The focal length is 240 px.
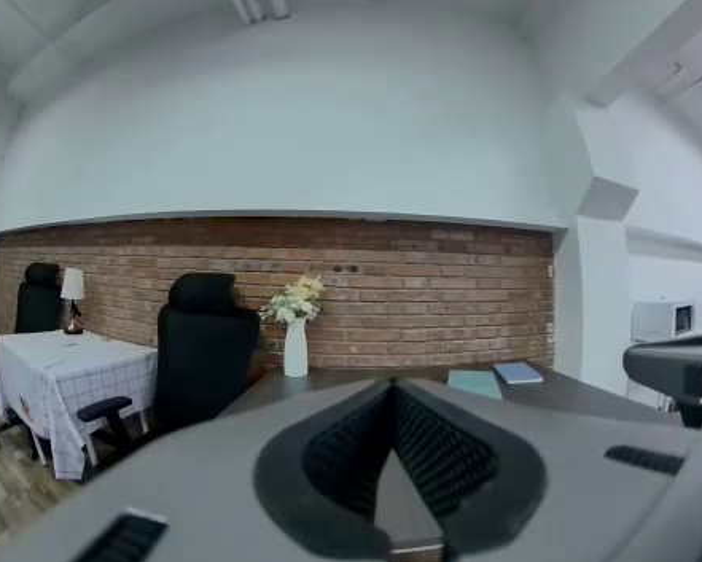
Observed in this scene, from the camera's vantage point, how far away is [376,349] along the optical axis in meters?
1.062

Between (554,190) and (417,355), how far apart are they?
110.9 centimetres

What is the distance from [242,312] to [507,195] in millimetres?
1296

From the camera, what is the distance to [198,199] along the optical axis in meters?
0.990

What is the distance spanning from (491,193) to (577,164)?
508 mm

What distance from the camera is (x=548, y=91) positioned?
3.106ft

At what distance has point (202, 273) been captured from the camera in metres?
1.116

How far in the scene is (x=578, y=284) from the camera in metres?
0.864

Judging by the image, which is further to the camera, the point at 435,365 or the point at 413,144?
the point at 435,365

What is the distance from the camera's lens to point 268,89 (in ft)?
3.287

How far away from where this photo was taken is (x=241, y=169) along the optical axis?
98.6 centimetres

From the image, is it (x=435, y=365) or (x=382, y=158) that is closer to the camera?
(x=382, y=158)

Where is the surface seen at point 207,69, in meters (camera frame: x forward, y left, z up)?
(1.031, 0.892, 1.203)

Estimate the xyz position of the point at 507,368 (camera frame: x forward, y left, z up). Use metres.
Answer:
(0.898, -0.674, -0.402)

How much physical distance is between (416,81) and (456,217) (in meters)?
0.762

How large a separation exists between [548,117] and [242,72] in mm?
1747

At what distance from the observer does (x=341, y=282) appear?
1084 millimetres

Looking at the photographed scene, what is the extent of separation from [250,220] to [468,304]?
111.9 centimetres

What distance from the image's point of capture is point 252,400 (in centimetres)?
71.5

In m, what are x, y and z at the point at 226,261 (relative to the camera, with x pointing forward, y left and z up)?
(1.112, 0.597, 0.085)
